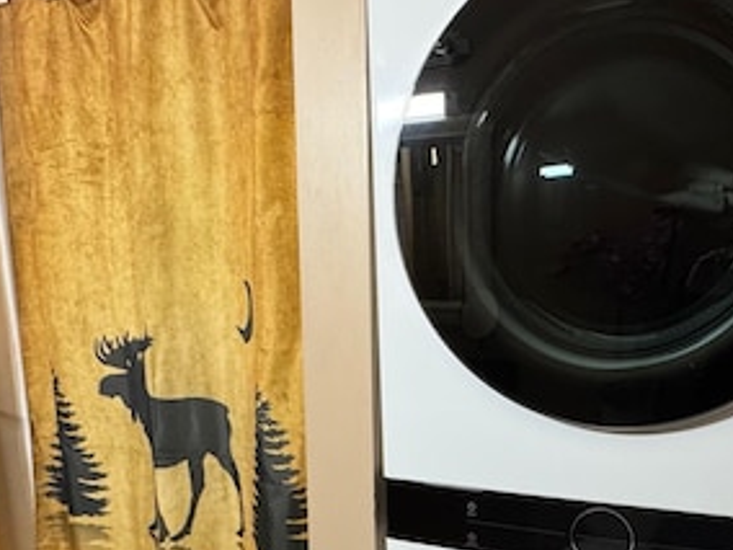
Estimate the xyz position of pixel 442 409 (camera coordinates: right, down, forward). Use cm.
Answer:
(11, 19, 91)

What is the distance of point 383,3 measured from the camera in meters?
0.97

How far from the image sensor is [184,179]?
1381 millimetres

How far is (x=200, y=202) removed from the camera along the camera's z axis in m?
1.37

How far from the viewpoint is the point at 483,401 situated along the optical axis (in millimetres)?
876

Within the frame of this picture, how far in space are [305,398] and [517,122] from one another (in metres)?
0.53

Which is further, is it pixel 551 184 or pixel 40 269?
pixel 40 269

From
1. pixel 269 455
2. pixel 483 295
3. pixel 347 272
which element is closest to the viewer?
pixel 483 295

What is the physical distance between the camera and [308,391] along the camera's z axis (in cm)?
106

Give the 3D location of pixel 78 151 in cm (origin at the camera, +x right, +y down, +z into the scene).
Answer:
(-53, -21, 150)

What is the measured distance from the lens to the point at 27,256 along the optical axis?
1560 millimetres

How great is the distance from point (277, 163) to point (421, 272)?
43 centimetres

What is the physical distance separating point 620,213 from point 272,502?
824 millimetres

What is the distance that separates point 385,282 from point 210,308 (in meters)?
0.50

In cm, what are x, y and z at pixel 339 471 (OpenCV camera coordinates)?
(-4, 31, 102)

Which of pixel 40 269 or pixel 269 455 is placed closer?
pixel 269 455

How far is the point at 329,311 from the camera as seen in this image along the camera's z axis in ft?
3.40

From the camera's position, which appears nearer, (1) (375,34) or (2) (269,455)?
(1) (375,34)

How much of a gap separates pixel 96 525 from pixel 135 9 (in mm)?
1013

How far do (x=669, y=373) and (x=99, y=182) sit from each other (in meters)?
1.17

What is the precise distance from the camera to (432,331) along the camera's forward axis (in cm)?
92

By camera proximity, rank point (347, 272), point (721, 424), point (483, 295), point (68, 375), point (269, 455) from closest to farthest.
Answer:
point (721, 424) < point (483, 295) < point (347, 272) < point (269, 455) < point (68, 375)

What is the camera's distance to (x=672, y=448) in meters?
0.74
